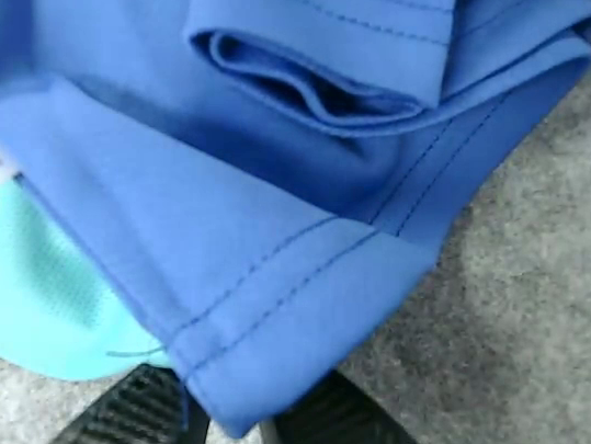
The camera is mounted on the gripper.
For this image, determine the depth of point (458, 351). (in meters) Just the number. 0.138
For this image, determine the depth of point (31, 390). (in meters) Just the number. 0.158
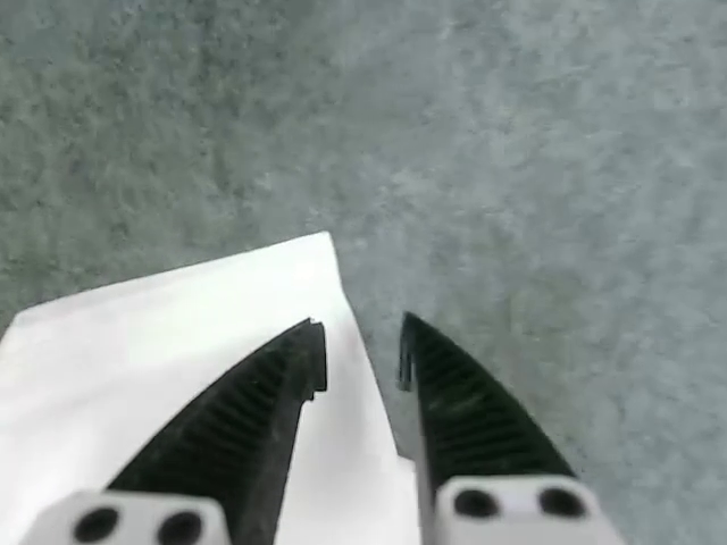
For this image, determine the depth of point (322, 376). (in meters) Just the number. 0.134
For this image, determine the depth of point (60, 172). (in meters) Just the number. 0.133
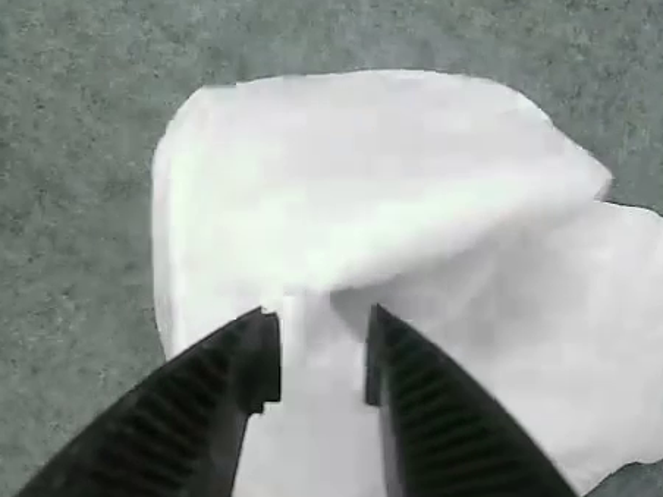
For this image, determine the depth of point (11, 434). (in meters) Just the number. 0.239
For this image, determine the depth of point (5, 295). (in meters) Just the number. 0.237
